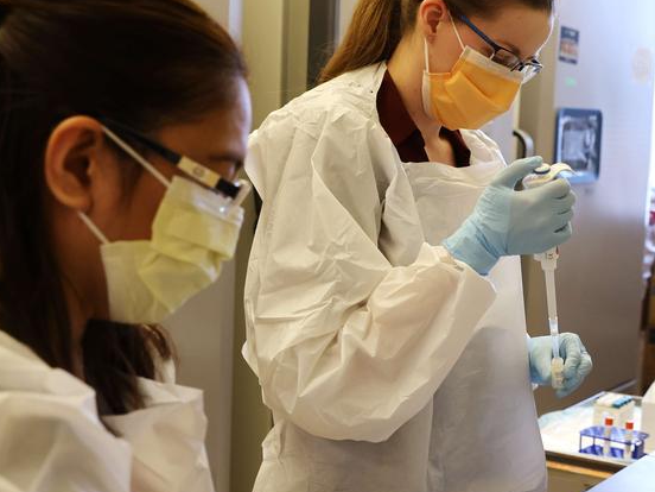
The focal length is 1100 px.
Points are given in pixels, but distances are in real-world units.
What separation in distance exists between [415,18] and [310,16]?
125cm

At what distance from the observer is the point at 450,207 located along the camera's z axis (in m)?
1.73

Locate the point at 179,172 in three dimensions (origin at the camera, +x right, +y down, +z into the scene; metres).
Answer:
(-0.13, -0.07, 1.02)

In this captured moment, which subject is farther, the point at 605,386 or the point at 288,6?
the point at 605,386

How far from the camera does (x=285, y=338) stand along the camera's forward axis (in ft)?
4.89

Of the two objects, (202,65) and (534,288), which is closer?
(202,65)

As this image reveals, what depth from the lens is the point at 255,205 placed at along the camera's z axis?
9.49 feet

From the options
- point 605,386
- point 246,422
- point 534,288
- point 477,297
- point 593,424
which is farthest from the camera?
point 605,386

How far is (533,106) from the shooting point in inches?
144

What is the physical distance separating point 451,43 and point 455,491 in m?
0.67

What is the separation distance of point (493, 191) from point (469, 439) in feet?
1.23

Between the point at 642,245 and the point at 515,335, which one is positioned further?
the point at 642,245

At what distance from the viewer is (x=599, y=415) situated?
2572 millimetres

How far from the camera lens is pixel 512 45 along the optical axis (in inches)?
65.9

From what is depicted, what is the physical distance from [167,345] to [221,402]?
1311 millimetres

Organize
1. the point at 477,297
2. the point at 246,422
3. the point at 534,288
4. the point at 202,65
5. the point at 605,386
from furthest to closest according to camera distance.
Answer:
the point at 605,386
the point at 534,288
the point at 246,422
the point at 477,297
the point at 202,65

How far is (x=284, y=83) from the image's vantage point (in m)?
2.98

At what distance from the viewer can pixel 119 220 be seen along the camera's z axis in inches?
39.8

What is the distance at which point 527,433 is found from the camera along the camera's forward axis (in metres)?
1.74

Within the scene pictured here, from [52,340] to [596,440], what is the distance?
5.15ft

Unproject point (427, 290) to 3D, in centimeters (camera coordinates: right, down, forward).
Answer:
(13, 6, 146)

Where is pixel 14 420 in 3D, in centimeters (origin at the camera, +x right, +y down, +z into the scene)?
(-22, 12, 80)

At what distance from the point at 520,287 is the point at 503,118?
5.54ft
